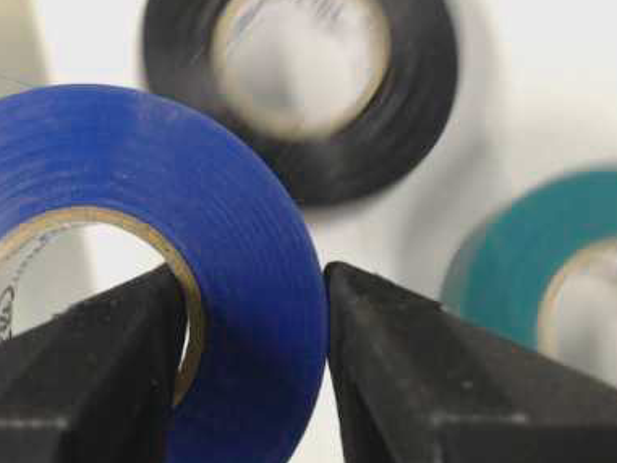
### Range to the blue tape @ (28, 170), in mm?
The depth is 135 millimeters.

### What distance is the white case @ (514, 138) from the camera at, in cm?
It's about 25.4 centimeters away.

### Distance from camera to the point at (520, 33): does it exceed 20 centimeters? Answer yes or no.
yes

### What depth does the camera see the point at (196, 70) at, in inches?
Roughly 8.8 inches from the viewpoint.

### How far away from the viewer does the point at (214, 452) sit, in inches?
Depth: 5.6 inches.

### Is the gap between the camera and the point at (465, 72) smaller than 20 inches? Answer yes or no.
yes

